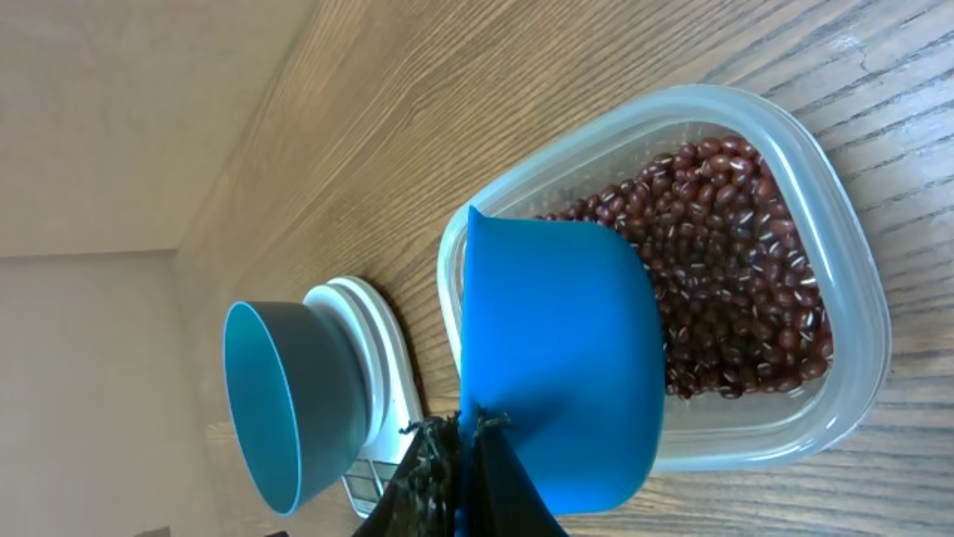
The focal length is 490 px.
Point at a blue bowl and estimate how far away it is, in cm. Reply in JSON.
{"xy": [292, 370], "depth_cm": 32.3}
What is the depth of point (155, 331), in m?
1.040
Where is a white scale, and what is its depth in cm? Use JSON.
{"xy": [346, 299], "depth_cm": 38.9}
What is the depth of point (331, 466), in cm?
34.5
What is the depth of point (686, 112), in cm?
14.0
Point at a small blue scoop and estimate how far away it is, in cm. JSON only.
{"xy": [561, 358], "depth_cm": 10.3}
